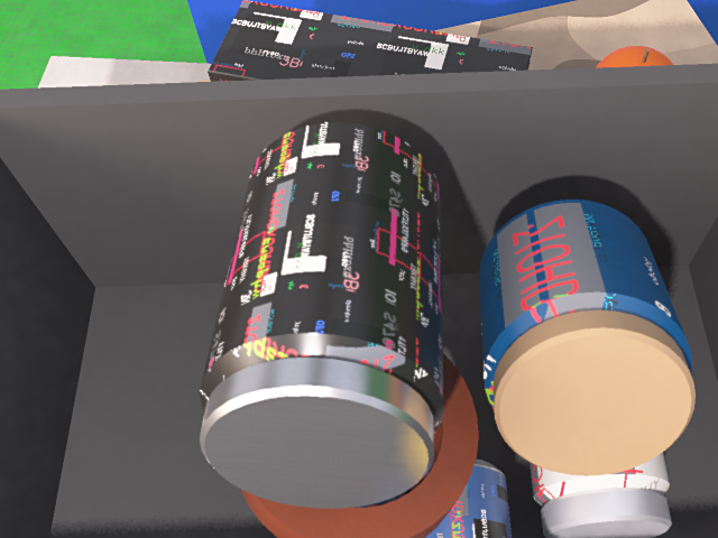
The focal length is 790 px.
the jar at pixel (x=329, y=324) camera distance: 26 centimetres
the spot at pixel (x=307, y=47) depth: 52 centimetres
straight-line distance the jar at pixel (x=329, y=324) to the spot at pixel (x=364, y=205): 6 centimetres
the spot at pixel (x=517, y=58) distance from lens: 50 centimetres
camera depth of the spot at pixel (x=283, y=114): 37 centimetres
depth diff the spot at pixel (x=447, y=315) - the spot at pixel (x=337, y=411): 23 centimetres
the spot at pixel (x=28, y=427) vs the spot at pixel (x=364, y=205) nearer: The spot at pixel (x=364, y=205)
